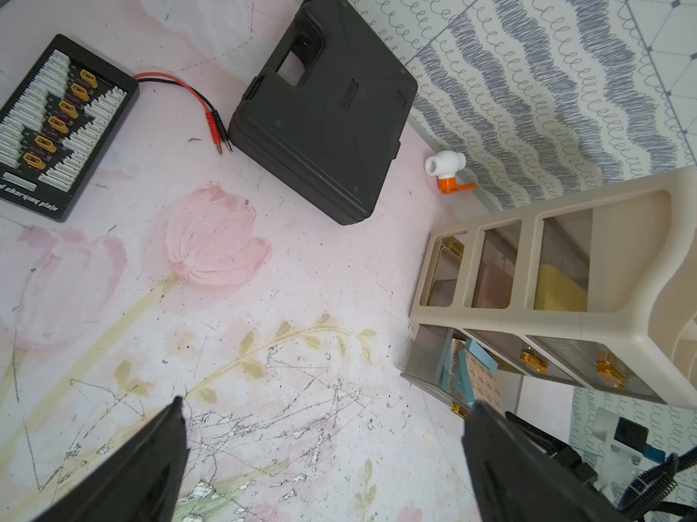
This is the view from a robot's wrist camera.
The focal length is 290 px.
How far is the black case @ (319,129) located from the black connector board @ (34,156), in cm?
25.3 cm
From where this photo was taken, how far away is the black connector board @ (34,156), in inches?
9.4 in
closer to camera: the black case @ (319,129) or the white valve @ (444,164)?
the black case
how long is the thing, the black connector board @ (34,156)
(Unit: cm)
14.2 cm
